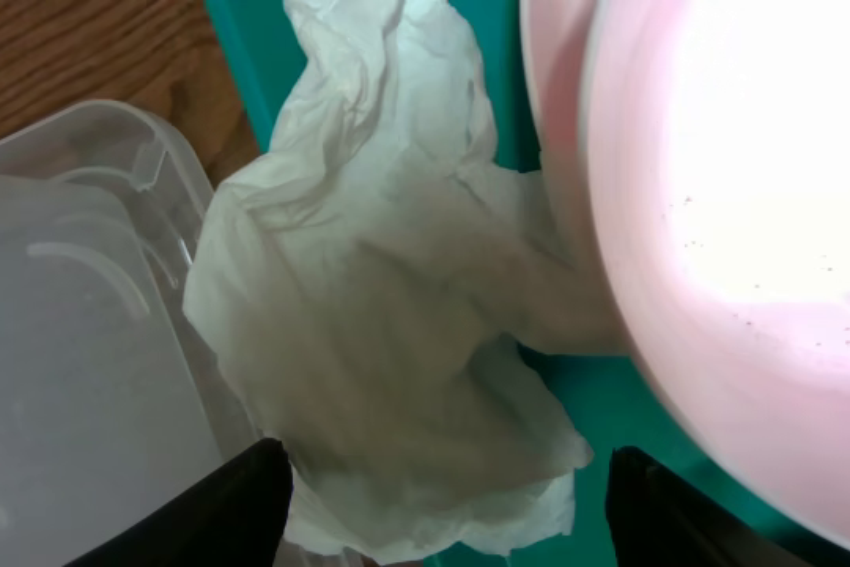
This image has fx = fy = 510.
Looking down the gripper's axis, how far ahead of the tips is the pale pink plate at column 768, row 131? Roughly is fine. 3 cm or so.
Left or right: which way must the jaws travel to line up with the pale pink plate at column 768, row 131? Going by the photo, right.
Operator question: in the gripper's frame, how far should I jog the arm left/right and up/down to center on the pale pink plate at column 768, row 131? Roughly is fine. Go 6 cm to the right and 6 cm up.
